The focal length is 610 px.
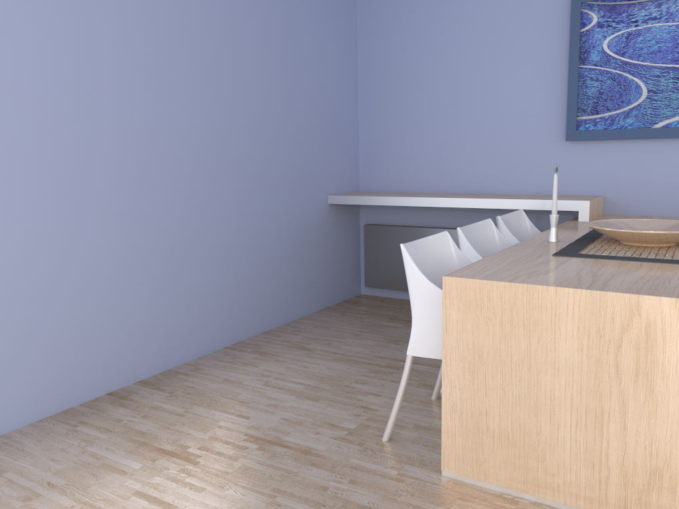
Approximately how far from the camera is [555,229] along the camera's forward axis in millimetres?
2743

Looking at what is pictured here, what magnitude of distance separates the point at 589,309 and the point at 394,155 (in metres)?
3.03

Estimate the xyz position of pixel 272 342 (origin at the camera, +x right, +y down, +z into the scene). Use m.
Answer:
(-0.41, 0.54, 3.73)

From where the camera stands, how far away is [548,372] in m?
1.88

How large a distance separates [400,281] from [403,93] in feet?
4.68

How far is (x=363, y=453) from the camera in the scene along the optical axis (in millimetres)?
2311

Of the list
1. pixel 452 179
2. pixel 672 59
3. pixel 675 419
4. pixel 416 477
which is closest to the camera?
pixel 675 419

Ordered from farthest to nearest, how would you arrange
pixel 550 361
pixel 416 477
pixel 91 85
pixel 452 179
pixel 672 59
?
pixel 452 179 > pixel 672 59 > pixel 91 85 > pixel 416 477 > pixel 550 361

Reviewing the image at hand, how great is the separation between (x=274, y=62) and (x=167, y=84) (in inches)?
36.5

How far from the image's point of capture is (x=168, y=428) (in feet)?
8.42

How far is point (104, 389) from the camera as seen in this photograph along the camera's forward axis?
295 centimetres

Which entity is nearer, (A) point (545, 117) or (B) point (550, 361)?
(B) point (550, 361)

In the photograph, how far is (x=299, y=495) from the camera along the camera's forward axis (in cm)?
203

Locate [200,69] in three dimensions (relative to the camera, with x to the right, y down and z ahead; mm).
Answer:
(-765, -1014, 3328)

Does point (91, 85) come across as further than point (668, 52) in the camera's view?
No

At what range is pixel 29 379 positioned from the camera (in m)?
2.62

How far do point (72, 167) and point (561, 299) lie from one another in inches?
84.2

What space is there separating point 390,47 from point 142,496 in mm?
3593

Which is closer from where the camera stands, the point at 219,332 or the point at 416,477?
the point at 416,477

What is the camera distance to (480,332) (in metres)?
1.98

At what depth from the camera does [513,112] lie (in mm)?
4120

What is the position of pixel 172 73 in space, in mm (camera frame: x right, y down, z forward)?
(-874, -947, 3166)

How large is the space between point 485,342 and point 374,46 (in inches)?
127
